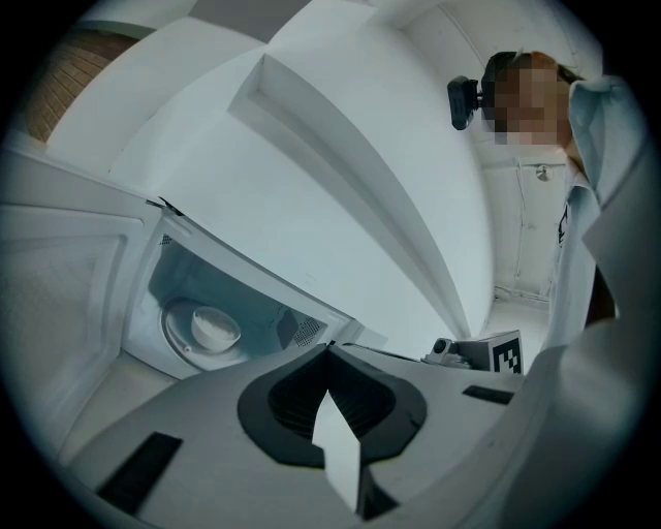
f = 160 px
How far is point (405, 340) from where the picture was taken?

~94 cm

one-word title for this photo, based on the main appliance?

Microwave

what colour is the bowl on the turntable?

The bowl is white.

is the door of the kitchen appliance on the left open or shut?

wide open

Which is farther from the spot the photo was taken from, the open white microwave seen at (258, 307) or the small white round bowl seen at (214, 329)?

The open white microwave

